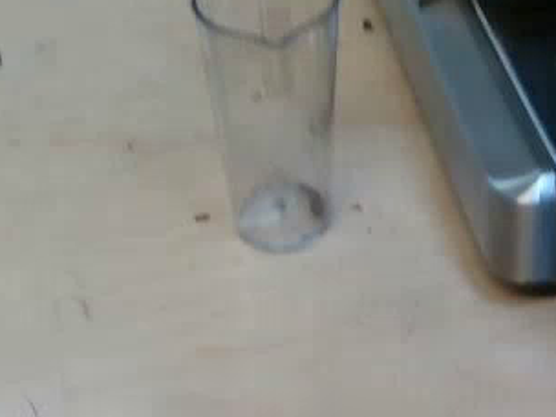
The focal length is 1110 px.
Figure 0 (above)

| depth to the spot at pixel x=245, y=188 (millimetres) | 434 |
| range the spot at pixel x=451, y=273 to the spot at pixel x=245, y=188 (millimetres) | 87 |
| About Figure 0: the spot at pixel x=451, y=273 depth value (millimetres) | 439 |
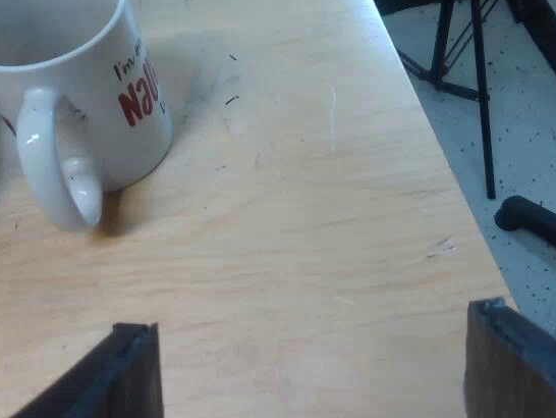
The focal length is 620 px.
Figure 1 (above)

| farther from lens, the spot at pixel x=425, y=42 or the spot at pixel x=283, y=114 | spot at pixel x=425, y=42 |
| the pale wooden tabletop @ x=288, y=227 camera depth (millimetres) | 329 |
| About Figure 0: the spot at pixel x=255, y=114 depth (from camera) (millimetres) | 398 |
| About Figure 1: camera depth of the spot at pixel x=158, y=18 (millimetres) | 434 |
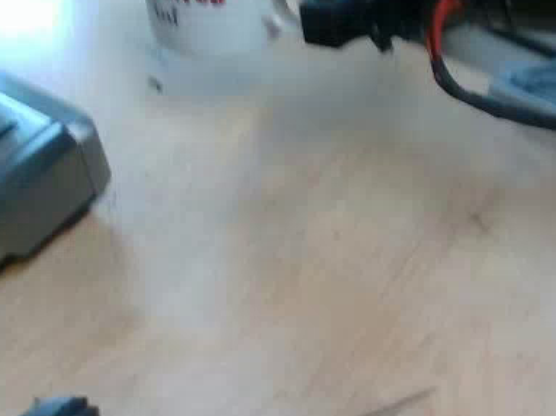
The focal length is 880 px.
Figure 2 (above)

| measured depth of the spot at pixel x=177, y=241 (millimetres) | 499 |
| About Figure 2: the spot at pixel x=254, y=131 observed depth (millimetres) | 575 |
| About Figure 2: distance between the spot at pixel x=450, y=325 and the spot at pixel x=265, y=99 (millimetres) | 209 |
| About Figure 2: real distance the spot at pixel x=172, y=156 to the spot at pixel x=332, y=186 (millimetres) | 100 |
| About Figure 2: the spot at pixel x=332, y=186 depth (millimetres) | 548 |
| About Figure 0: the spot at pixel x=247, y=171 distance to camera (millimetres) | 425 |
